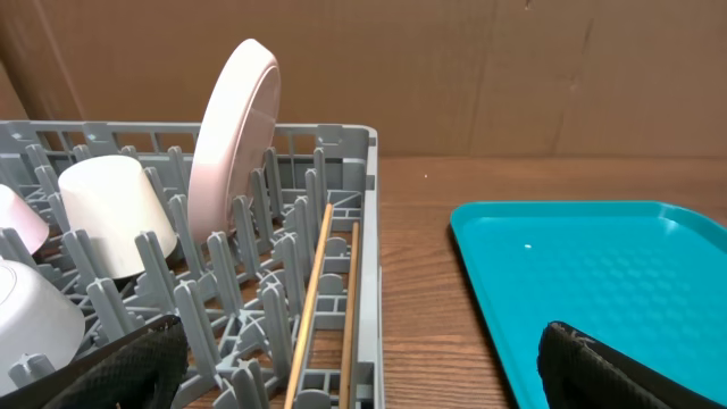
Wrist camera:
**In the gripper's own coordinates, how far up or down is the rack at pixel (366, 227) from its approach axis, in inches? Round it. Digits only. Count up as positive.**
-2

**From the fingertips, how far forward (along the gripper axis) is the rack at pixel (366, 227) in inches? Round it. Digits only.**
6

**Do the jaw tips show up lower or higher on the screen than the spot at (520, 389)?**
higher

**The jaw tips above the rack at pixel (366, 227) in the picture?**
no

